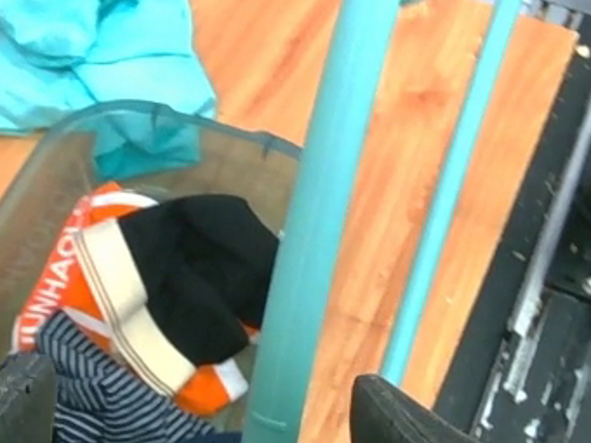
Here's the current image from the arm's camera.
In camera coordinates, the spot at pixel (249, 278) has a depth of 54.6 centimetres.
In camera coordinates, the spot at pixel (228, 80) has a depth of 76.0 centimetres.
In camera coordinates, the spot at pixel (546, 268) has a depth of 66.8 centimetres.
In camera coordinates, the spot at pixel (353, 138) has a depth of 12.1 centimetres.
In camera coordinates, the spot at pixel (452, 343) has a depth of 62.2 centimetres.
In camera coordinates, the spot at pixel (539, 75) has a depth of 80.3 centimetres.
